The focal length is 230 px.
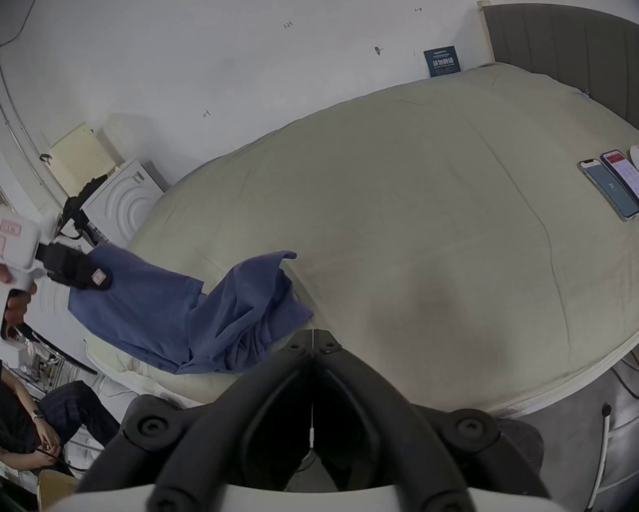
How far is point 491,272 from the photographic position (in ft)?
0.73

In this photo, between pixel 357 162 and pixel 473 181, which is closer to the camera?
pixel 473 181

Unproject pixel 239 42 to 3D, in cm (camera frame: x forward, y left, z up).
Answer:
(75.9, 39.4, 104.0)

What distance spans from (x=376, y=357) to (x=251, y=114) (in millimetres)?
1287

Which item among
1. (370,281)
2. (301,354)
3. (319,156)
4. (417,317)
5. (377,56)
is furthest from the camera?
(377,56)

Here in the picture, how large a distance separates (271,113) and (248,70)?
270mm

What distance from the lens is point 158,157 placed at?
4.214 ft

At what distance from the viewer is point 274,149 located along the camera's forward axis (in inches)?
31.00

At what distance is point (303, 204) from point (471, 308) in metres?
0.35

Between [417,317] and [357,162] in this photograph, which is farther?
[357,162]

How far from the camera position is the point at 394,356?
221 mm

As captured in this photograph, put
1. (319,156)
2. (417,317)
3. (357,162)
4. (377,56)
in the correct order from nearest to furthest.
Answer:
1. (417,317)
2. (357,162)
3. (319,156)
4. (377,56)

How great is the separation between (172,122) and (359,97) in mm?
1136

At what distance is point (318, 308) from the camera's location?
29.6cm

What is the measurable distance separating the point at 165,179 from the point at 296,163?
1.41 m

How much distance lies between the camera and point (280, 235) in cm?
41.9

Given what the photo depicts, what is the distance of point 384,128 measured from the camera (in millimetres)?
539

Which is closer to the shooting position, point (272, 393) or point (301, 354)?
point (272, 393)

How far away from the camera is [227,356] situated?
253mm

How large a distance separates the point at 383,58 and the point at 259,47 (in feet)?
2.01

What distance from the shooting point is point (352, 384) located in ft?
0.23

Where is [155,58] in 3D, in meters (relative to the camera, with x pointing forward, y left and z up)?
(0.756, 0.939, 1.102)

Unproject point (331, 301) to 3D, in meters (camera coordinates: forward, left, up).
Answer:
(0.294, -0.016, -0.059)
